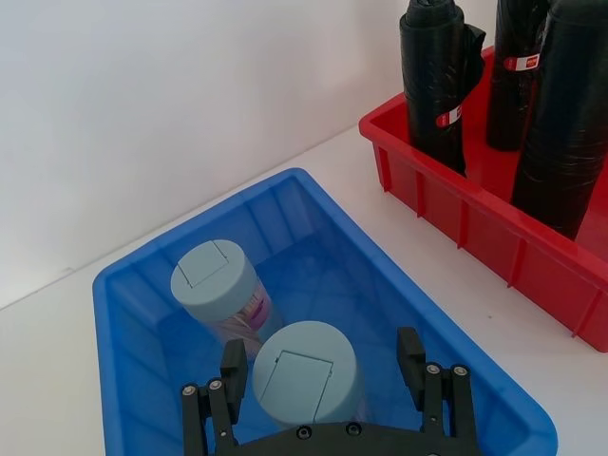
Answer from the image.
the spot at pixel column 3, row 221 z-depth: 32.8 centimeters.
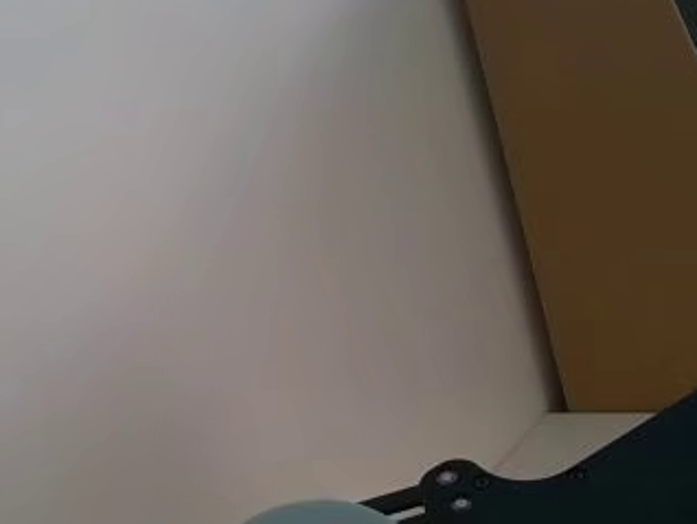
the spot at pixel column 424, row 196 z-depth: 79.6 centimeters.
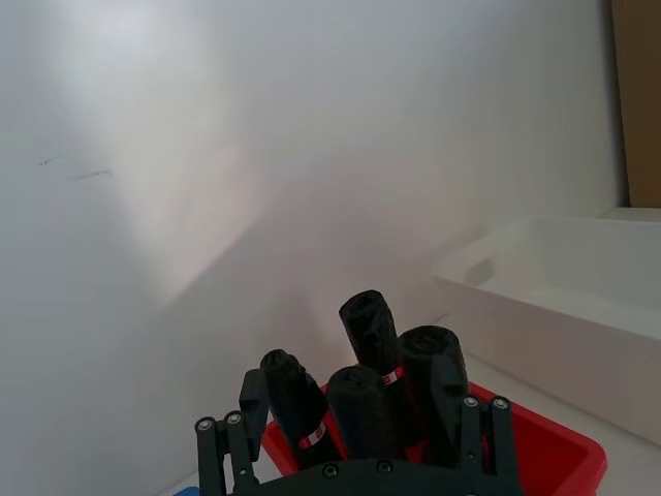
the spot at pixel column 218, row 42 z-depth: 43.4 centimeters.
